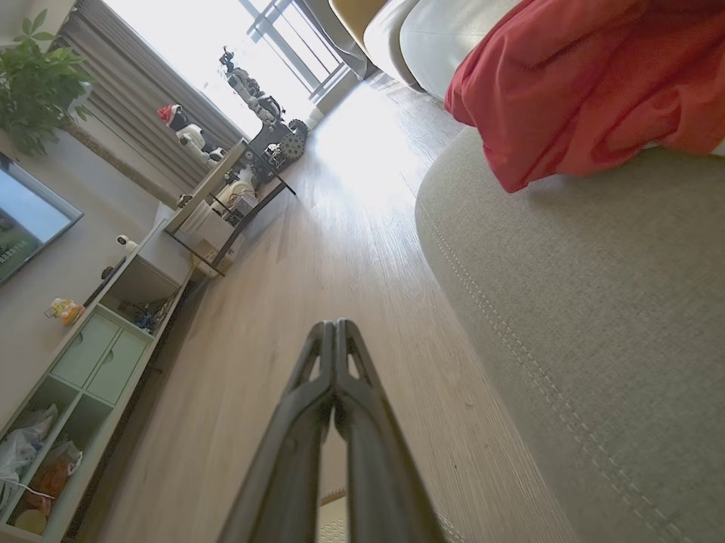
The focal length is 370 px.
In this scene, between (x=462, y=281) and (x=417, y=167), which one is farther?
(x=417, y=167)

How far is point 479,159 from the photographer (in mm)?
374

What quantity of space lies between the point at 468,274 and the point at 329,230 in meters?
1.286

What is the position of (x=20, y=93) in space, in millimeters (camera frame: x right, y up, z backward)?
(-2371, 1238, -2344)

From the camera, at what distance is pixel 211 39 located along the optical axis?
342.0 cm

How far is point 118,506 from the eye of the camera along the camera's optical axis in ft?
4.299

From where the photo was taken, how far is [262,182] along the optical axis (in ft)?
11.451

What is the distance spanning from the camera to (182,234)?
7.431 feet

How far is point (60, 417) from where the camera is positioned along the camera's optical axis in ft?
4.576

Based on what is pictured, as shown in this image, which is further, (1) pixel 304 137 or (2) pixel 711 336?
(1) pixel 304 137

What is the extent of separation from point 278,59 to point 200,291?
98.24 inches

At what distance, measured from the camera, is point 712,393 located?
0.505 ft

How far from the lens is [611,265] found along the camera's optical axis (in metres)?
0.212

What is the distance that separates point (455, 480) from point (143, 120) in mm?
3952

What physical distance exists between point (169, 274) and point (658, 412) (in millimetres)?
2387

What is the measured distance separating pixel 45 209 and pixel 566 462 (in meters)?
2.944

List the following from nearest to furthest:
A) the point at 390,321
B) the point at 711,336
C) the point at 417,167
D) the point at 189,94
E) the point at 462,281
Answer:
the point at 711,336 < the point at 462,281 < the point at 390,321 < the point at 417,167 < the point at 189,94

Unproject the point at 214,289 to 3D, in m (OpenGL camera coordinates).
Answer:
(-0.949, -0.116, -2.339)

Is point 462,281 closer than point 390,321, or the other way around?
point 462,281

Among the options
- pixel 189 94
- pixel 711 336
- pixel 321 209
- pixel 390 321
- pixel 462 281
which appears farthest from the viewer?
pixel 189 94

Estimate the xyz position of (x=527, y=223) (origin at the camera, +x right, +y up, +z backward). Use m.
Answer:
(0.117, 0.034, -0.277)

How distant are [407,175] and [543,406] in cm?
121.6

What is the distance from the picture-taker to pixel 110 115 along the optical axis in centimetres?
328.1
